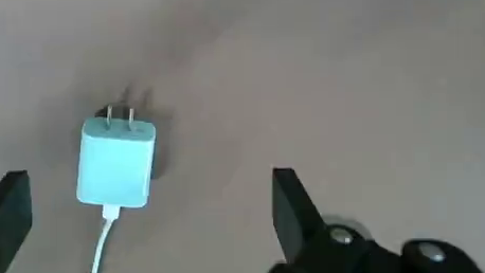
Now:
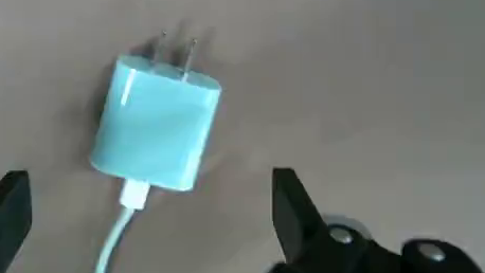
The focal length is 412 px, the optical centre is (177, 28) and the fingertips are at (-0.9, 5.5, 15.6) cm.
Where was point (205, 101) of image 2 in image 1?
[145, 148]
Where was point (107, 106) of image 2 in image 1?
[81, 156]
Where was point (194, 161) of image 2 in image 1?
[146, 186]
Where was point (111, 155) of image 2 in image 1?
[88, 191]
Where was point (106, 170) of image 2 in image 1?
[87, 201]
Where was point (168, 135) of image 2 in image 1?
[125, 173]
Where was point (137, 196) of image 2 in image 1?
[112, 213]
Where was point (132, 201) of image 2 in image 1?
[110, 216]
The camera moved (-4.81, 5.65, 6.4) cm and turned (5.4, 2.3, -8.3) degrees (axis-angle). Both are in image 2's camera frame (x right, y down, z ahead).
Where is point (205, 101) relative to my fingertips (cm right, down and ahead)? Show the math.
Match in image 1: (145, 148)
Lens distortion: small
Without the rotation = (145, 148) rotated by (-5.4, -2.3, 8.3) degrees = (107, 185)
Disparity in x = 107 - 205 = -98 px
Pixels from centre = 107 - 177 = -70 px
Depth = (focal length * move right - pixels from centre * move ahead) / disparity = (412 * (-4.81) - (-70) * 6.4) / (-98) = (-1981.72 - (-448)) / (-98) = -1533.72 / (-98) = 15.7 cm
Right of the camera = (x - centre x) * depth / focal length = (205 - 177) * 15.7 / 412 = 1.1 cm
Down from the camera = (y - centre y) * depth / focal length = (101 - 28) * 15.7 / 412 = 2.8 cm
From the fingertips = (right, down, depth) - fingertips = (1.1, 2.8, 15.7) - (-0.9, 5.5, 15.6) = (2.0, -2.7, 0.1) cm
If I closed now, would that point be between the fingertips? no
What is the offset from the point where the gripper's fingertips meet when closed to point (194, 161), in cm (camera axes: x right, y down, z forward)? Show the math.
Match in image 1: (146, 186)
Lens distortion: small
Without the rotation = (146, 186) rotated by (-5.4, -2.3, 8.3) degrees = (101, 225)
Disparity in x = 101 - 194 = -93 px
Pixels from centre = 101 - 177 = -76 px
Depth = (focal length * move right - pixels from centre * move ahead) / disparity = (412 * (-4.81) - (-76) * 6.4) / (-93) = (-1981.72 - (-486.4)) / (-93) = -1495.32 / (-93) = 16.1 cm
Right of the camera = (x - centre x) * depth / focal length = (194 - 177) * 16.1 / 412 = 0.7 cm
Down from the camera = (y - centre y) * depth / focal length = (161 - 28) * 16.1 / 412 = 5.2 cm
From the fingertips = (right, down, depth) - fingertips = (0.7, 5.2, 16.1) - (-0.9, 5.5, 15.6) = (1.6, -0.3, 0.5) cm
If I closed now, would that point be between the fingertips? yes
